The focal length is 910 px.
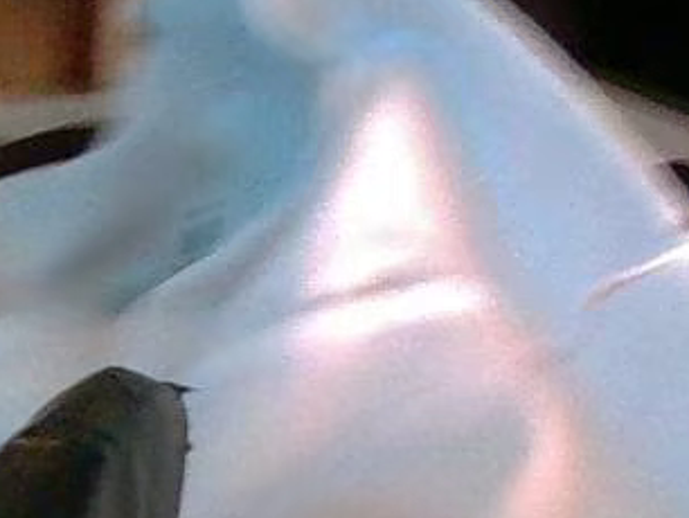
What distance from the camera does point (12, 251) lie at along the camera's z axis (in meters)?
0.24

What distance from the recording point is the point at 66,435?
0.08 meters

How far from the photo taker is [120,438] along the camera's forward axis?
0.266 ft

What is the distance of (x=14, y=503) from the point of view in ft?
0.23

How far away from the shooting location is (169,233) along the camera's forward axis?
240 millimetres

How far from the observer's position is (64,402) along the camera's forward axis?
0.09 m

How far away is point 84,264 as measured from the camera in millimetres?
237

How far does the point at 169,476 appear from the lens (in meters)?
0.10
